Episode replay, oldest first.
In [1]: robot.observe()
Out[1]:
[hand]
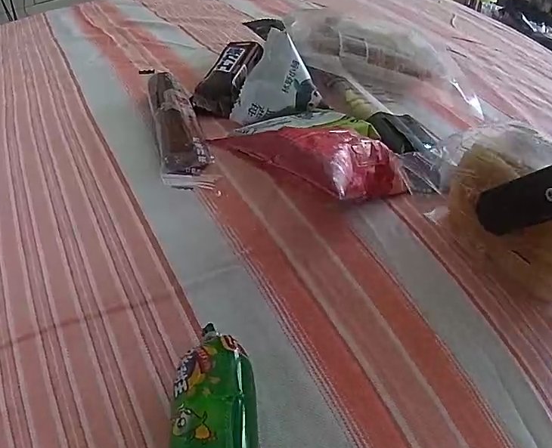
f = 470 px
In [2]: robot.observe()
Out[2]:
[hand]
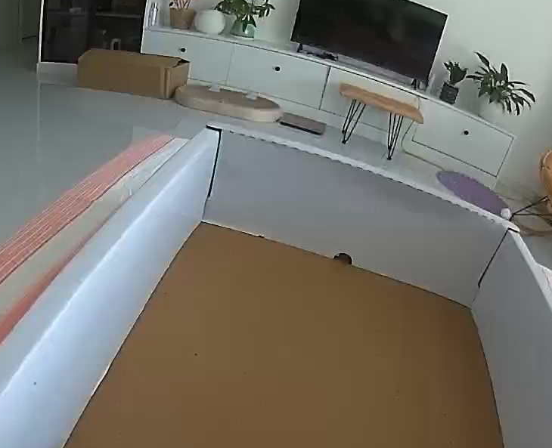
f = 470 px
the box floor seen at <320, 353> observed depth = 33.3 cm
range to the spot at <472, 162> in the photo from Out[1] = 19.1 cm
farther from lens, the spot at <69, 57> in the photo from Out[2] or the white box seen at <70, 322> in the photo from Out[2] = the spot at <69, 57> in the photo from Out[2]
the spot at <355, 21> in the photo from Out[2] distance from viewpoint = 266.5 cm
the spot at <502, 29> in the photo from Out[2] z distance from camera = 250.6 cm
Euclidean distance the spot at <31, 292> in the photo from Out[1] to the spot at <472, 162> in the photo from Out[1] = 18.7 cm
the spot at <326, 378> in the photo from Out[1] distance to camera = 14.4 cm
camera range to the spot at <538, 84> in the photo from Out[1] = 45.2 cm
